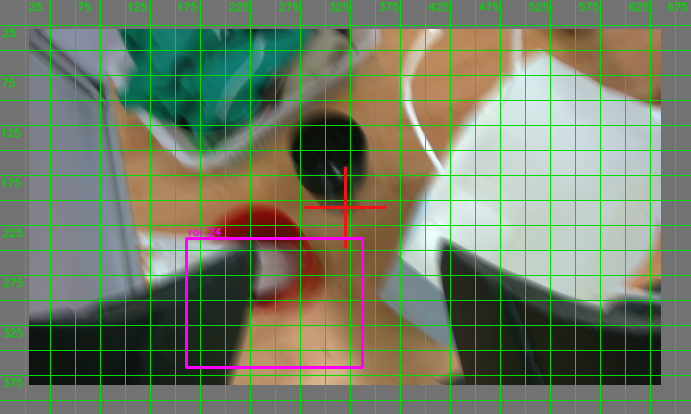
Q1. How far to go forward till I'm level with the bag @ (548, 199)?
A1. roughly 17 cm

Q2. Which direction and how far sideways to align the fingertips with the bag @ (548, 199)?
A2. right by 23 cm

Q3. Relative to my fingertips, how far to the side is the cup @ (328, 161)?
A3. left by 3 cm

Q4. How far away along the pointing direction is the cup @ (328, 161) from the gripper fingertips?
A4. roughly 26 cm

